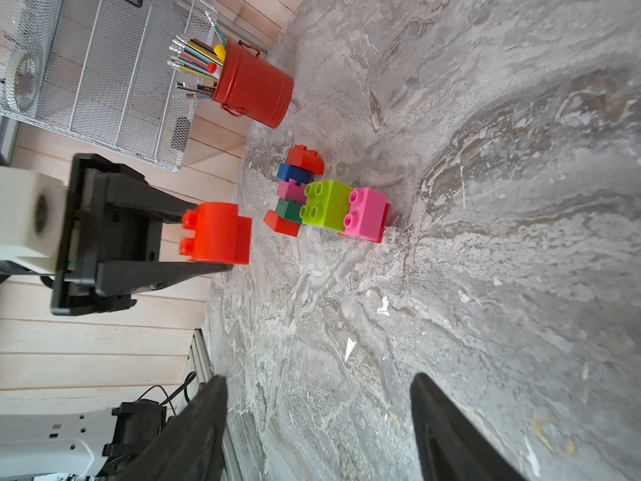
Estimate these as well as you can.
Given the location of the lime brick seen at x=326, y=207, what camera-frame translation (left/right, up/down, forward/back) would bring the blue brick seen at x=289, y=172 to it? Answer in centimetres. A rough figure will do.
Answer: right 4 / down 5 / back 14
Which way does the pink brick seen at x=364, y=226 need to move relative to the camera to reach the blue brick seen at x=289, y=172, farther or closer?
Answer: farther
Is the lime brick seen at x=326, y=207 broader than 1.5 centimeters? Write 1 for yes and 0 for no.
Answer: 1
